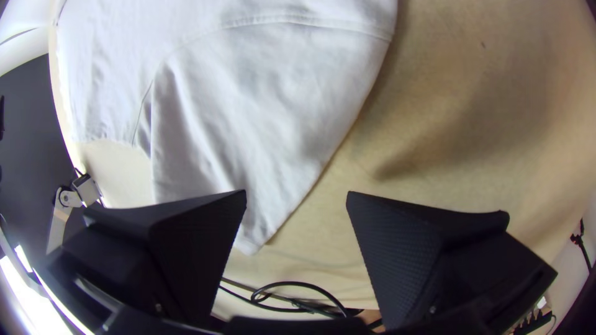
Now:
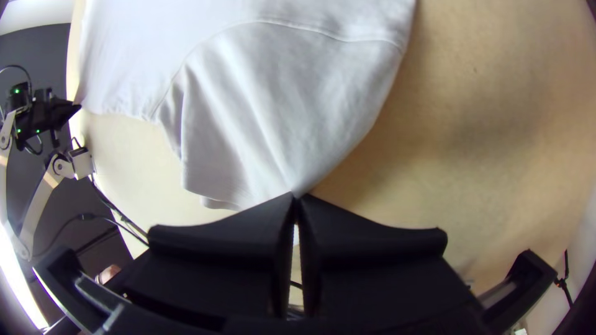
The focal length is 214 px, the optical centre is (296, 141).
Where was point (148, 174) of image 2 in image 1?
[147, 193]
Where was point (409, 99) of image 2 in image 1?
[405, 89]
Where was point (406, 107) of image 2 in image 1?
[403, 98]
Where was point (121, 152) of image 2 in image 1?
[118, 175]
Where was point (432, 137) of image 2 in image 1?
[436, 130]
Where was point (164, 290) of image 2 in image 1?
on the gripper
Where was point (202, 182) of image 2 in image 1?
hidden
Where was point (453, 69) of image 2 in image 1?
[456, 45]
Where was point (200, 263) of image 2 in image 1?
on the gripper
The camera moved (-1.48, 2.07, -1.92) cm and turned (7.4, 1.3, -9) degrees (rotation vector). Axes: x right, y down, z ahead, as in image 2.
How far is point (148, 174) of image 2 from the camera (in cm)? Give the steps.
Match in image 1: (147, 193)
Lens distortion: too large to triangulate
Depth ≈ 22.4 cm
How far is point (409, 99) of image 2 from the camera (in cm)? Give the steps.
Match in image 1: (405, 89)
Lens distortion: too large to triangulate
Depth ≈ 11.5 cm
